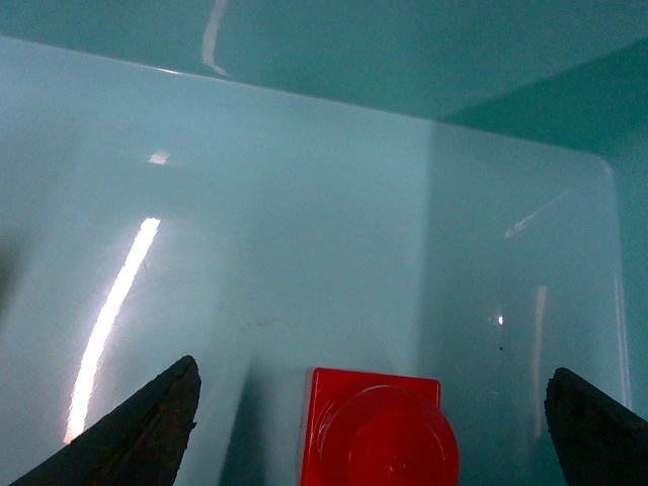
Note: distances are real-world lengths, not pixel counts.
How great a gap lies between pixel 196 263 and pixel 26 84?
0.082 m

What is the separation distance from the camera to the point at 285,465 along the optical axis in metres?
0.117

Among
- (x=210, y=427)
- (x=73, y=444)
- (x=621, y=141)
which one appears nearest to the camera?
(x=73, y=444)

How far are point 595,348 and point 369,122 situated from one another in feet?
0.347

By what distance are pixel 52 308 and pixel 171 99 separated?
0.246ft

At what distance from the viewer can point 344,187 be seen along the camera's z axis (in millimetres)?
136

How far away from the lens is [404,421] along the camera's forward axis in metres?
0.079

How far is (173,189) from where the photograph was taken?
0.131 meters

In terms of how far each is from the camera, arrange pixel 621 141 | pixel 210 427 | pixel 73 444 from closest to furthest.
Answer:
pixel 73 444 → pixel 210 427 → pixel 621 141

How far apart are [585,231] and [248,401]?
12.5cm

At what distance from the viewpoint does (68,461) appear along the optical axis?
65 millimetres

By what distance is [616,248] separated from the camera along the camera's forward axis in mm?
140

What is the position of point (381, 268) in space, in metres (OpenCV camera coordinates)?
(0.017, 0.004, 0.132)

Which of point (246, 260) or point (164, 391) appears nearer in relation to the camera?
point (164, 391)

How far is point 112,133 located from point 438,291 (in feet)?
0.384

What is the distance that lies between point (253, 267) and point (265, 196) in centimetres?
2.4

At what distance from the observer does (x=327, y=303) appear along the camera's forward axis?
128 mm

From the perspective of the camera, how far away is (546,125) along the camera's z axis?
0.146 m

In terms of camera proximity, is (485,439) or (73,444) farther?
(485,439)

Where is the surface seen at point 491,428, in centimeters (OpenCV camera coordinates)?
(5.0, 5.3, 12.5)

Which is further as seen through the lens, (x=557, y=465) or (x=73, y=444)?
(x=557, y=465)

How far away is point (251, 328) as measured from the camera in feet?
0.410

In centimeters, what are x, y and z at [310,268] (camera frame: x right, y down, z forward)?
(-0.6, 0.4, 13.0)
